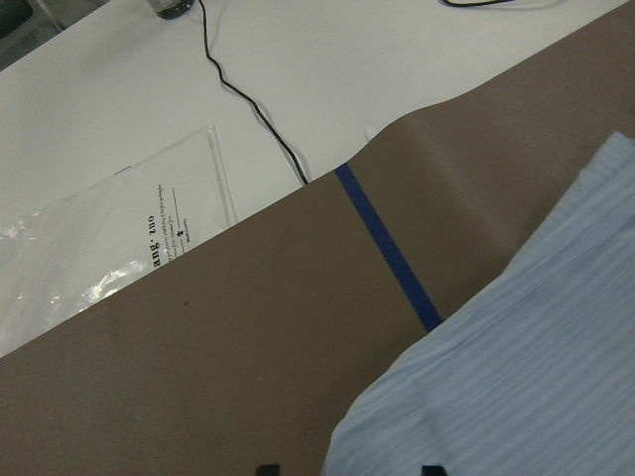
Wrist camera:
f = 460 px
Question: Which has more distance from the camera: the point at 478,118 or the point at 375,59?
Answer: The point at 375,59

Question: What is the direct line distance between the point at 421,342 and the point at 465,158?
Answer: 4.9 inches

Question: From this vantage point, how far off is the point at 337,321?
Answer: 10.4 inches

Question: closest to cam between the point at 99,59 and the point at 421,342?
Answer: The point at 421,342

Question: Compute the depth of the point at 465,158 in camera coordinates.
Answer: 11.2 inches

